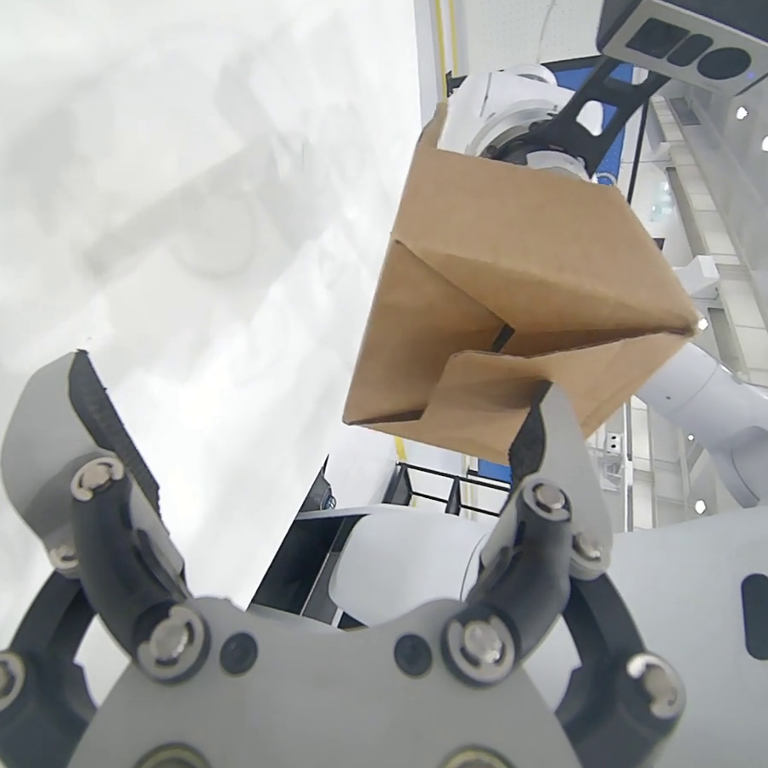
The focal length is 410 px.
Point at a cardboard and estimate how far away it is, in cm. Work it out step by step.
Position in the image: (492, 247)
Edges: (384, 261), (682, 343)
Apparent size = √((682 - 384)² + (343 - 261)²) = 309 px
Actual size ≈ 8.0 cm
Distance from the camera = focal length · actual size / apparent size = 410 · 8.0 / 309 = 10.6 cm
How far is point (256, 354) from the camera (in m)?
0.327
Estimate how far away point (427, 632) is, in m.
0.057
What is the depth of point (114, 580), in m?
0.066
